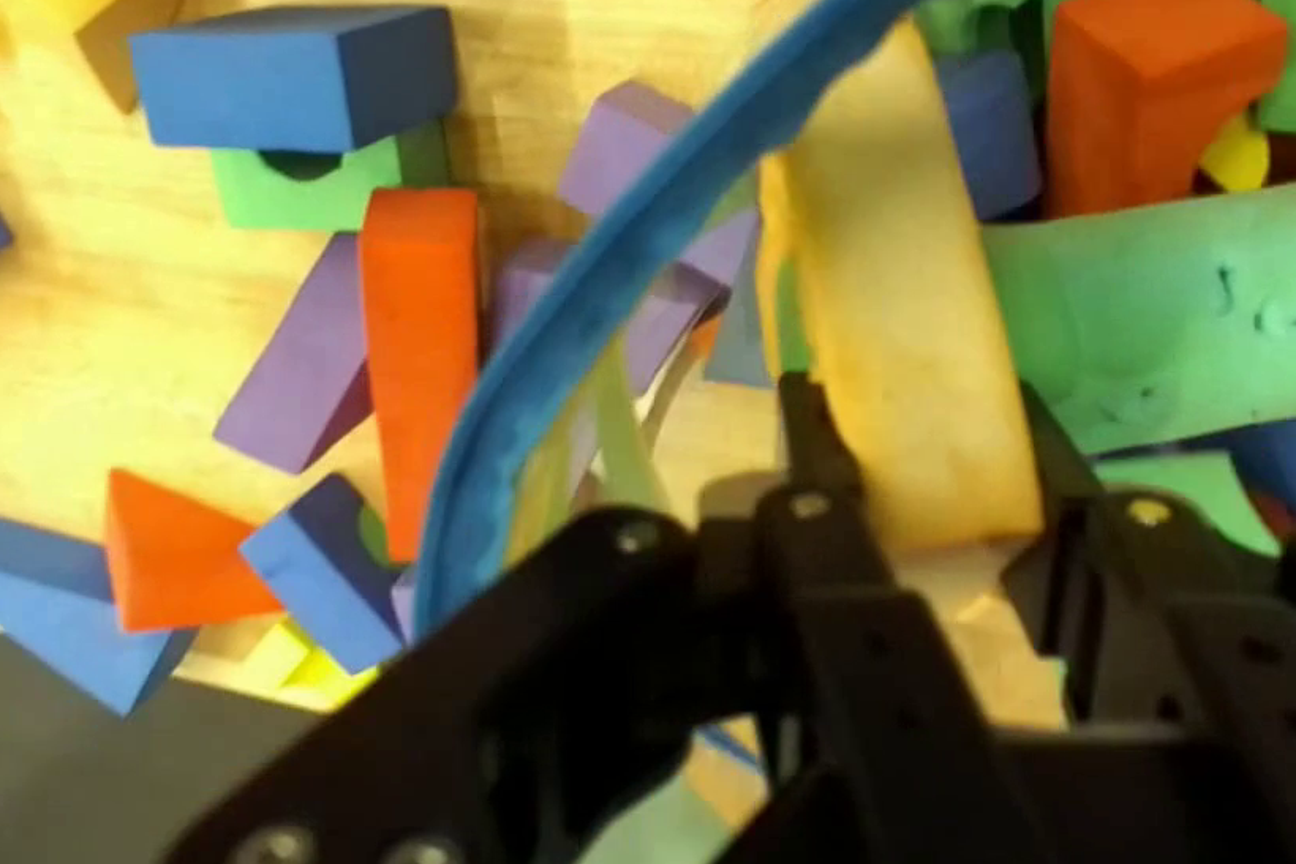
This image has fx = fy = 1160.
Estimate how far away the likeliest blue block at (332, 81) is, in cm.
36.9
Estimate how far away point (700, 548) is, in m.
0.126
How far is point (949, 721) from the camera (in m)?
0.087
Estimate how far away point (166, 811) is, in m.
2.113
